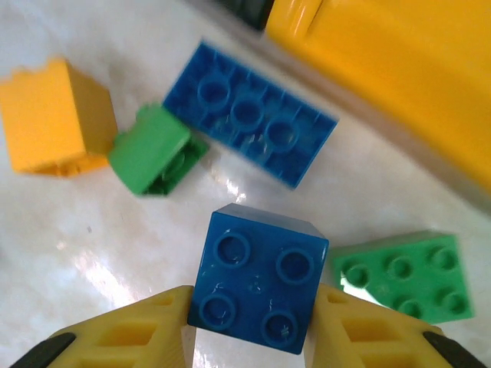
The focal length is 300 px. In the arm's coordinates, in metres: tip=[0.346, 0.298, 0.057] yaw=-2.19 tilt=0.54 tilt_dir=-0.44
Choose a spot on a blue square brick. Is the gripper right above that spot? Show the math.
Blue square brick: pixel (256, 287)
Going straight down, the gripper lands at: (247, 301)
Error right in the image ≈ 0.003 m
Error up in the image ≈ 0.007 m
Image right, in the arm's axes = (cos(yaw), sin(yaw)) = (cos(-2.19), sin(-2.19)) = (-0.580, -0.814)
Image up, in the arm's axes = (-sin(yaw), cos(yaw)) = (0.814, -0.580)
Move = error right · image right + error up · image up = 0.003 · (-0.580, -0.814) + 0.007 · (0.814, -0.580) = (0.004, -0.007) m
Target = tip + move = (0.346, 0.298) + (0.004, -0.007) = (0.350, 0.291) m
Distance to move = √(0.004² + (-0.007)²) = 0.008 m
Lined up (within 0.02 m)? 0.008 < 0.02, so yes
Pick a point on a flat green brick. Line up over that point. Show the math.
Flat green brick: pixel (403, 276)
Going straight down, the gripper lands at: (247, 301)
Error right in the image ≈ 0.056 m
Error up in the image ≈ 0.002 m
Image right, in the arm's axes = (cos(yaw), sin(yaw)) = (cos(-2.19), sin(-2.19)) = (-0.580, -0.814)
Image up, in the arm's axes = (-sin(yaw), cos(yaw)) = (0.814, -0.580)
Move = error right · image right + error up · image up = 0.056 · (-0.580, -0.814) + 0.002 · (0.814, -0.580) = (-0.031, -0.047) m
Target = tip + move = (0.346, 0.298) + (-0.031, -0.047) = (0.315, 0.251) m
Distance to move = √((-0.031)² + (-0.047)²) = 0.056 m
Already lined up (within 0.02 m)? 0.056 ≥ 0.02, so no
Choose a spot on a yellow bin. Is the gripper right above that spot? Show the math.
Yellow bin: pixel (399, 69)
Going straight down, the gripper lands at: (247, 301)
Error right in the image ≈ 0.050 m
Error up in the image ≈ 0.073 m
Image right, in the arm's axes = (cos(yaw), sin(yaw)) = (cos(-2.19), sin(-2.19)) = (-0.580, -0.814)
Image up, in the arm's axes = (-sin(yaw), cos(yaw)) = (0.814, -0.580)
Move = error right · image right + error up · image up = 0.050 · (-0.580, -0.814) + 0.073 · (0.814, -0.580) = (0.030, -0.083) m
Target = tip + move = (0.346, 0.298) + (0.030, -0.083) = (0.376, 0.215) m
Distance to move = √(0.030² + (-0.083)²) = 0.088 m
Lined up (within 0.02 m)? 0.088 ≥ 0.02, so no
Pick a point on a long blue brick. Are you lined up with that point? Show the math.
Long blue brick: pixel (250, 116)
Going straight down, the gripper lands at: (247, 301)
Error right in the image ≈ -0.001 m
Error up in the image ≈ 0.065 m
Image right, in the arm's axes = (cos(yaw), sin(yaw)) = (cos(-2.19), sin(-2.19)) = (-0.580, -0.814)
Image up, in the arm's axes = (-sin(yaw), cos(yaw)) = (0.814, -0.580)
Move = error right · image right + error up · image up = -0.001 · (-0.580, -0.814) + 0.065 · (0.814, -0.580) = (0.053, -0.037) m
Target = tip + move = (0.346, 0.298) + (0.053, -0.037) = (0.399, 0.261) m
Distance to move = √(0.053² + (-0.037)²) = 0.065 m
Lined up (within 0.02 m)? 0.065 ≥ 0.02, so no
